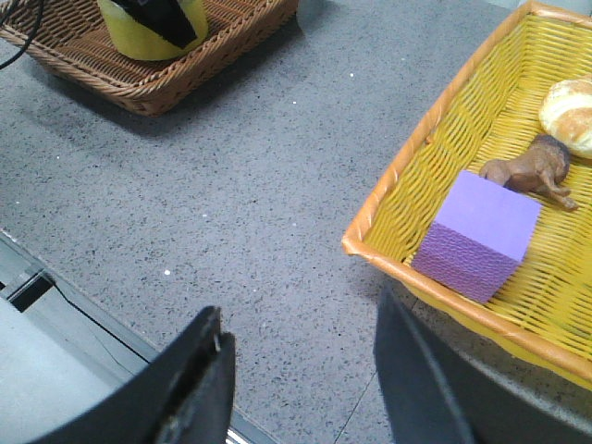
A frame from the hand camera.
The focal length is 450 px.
In this photo, the way the bread roll must go, left or right, to reach the purple sponge block at pixel [475, 242] is left.
The yellow basket at pixel [484, 117] is offset from the bread roll at pixel [566, 108], in the camera's directions, by 6.2 centimetres left, 0.2 centimetres down and 3.0 centimetres forward.
Horizontal side of the fingertips where the brown toy animal appears: right
toward the yellow basket at pixel [484, 117], the camera-relative depth direction for the purple sponge block at pixel [475, 242]: farther
Considering only the image's vertical axis, the way the purple sponge block at pixel [475, 242] lies from the yellow basket at pixel [484, 117] is down.
Vertical direction in the photo, the brown toy animal to the purple sponge block at pixel [475, 242]: down.
